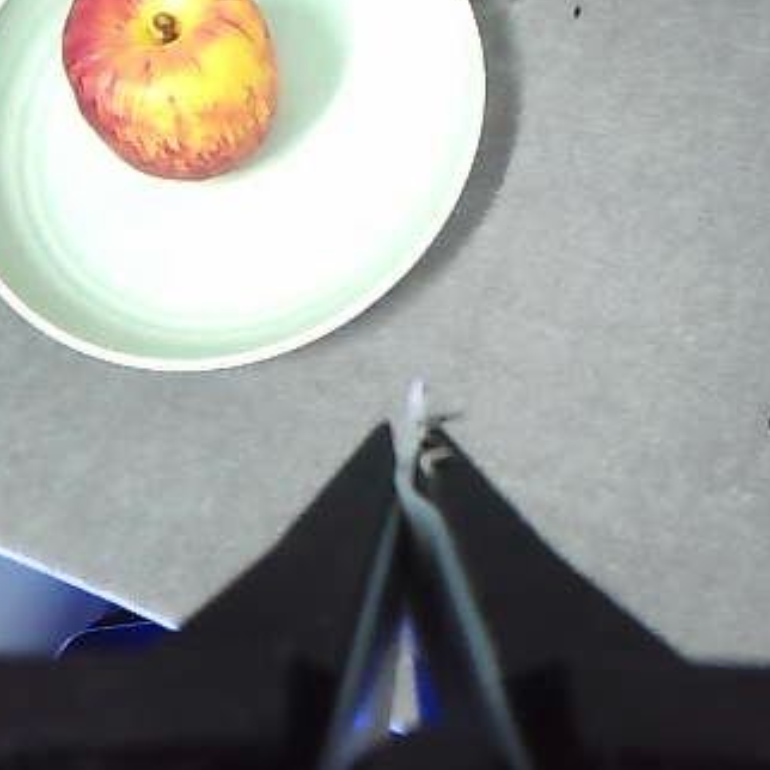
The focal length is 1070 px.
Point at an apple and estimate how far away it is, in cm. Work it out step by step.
Pixel: (166, 39)
Edge pixels: (77, 98), (268, 34)
Size in pixels = √((268 - 77)² + (98 - 34)²) = 201 px
True size ≈ 6.5 cm
Depth = focal length · true size / size in pixels = 1070 · 6.5 / 201 = 34.6 cm
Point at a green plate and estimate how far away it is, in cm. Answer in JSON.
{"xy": [144, 271], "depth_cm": 38.9}
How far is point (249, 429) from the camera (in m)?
0.37
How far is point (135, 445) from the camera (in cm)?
37.6
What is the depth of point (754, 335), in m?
0.36
